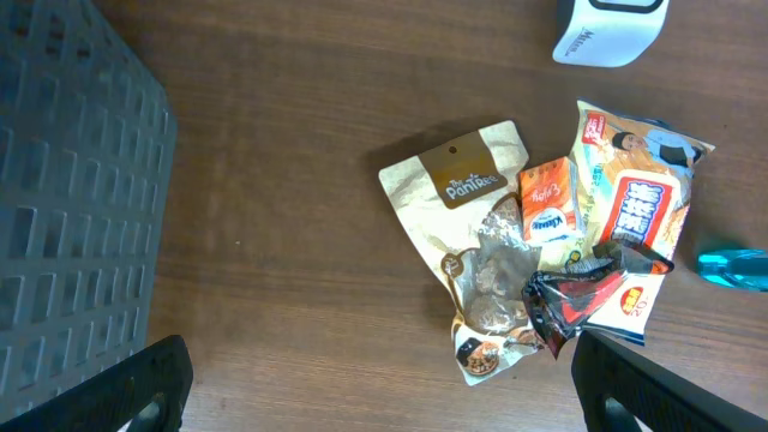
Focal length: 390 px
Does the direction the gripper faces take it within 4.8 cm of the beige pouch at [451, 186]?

No

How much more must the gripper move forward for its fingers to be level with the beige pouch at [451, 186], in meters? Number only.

0.27

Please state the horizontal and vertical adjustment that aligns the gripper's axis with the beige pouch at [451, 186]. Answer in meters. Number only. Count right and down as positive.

(0.06, 0.06)

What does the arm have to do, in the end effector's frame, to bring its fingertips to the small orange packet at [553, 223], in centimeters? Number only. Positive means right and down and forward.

(15, 9, 24)

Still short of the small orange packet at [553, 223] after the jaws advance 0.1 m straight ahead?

Yes

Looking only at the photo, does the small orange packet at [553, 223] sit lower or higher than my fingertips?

Higher

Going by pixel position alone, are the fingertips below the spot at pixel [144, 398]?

No

